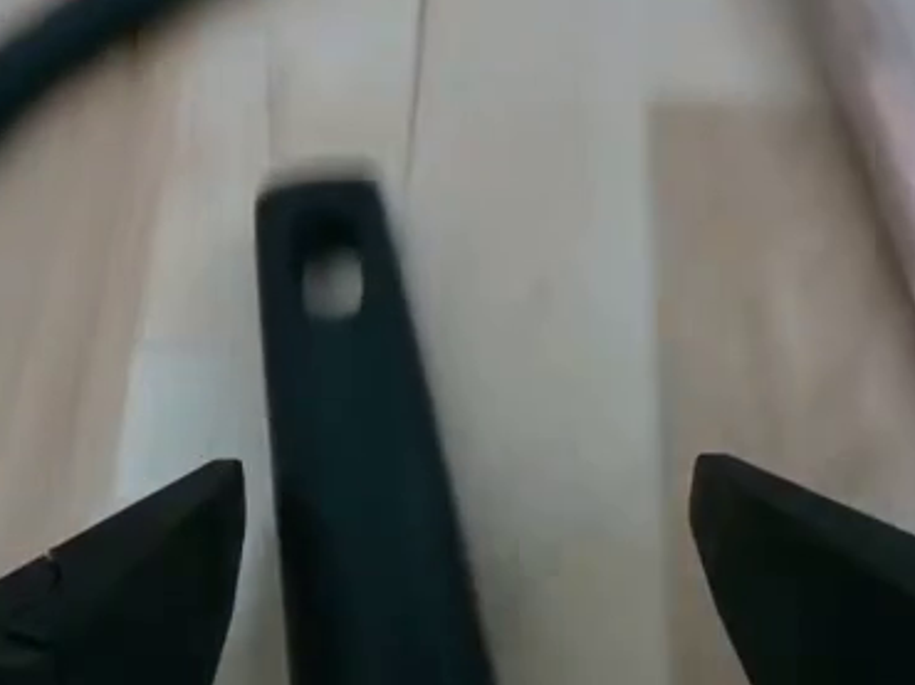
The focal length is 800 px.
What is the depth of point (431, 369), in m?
0.137
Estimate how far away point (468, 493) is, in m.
0.130
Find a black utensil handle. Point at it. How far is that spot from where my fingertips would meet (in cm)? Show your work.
Where the fingertips would meet: at (480, 496), depth ≈ 11.0 cm
Black utensil handle: at (391, 673), depth ≈ 10.5 cm
Forward = object depth − fingertip depth = 10.5 − 11.0 = -0.5 cm
Right of the fingertips ≈ -1.2 cm
Down from the fingertips ≈ 2.3 cm
Total distance = √(forward² + right² + down²) = √((-0.5)² + (-1.2)² + 2.3²) = 2.6 cm
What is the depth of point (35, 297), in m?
0.141
